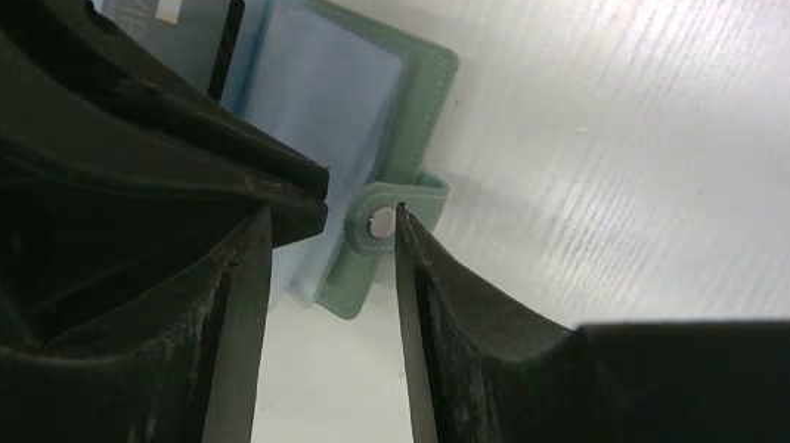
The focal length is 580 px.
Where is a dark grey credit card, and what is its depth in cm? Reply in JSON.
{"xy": [185, 21], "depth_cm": 20.9}
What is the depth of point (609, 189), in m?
0.20
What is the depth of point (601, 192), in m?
0.21
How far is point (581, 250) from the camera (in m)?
0.21
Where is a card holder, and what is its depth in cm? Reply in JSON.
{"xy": [405, 70], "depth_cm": 18.3}
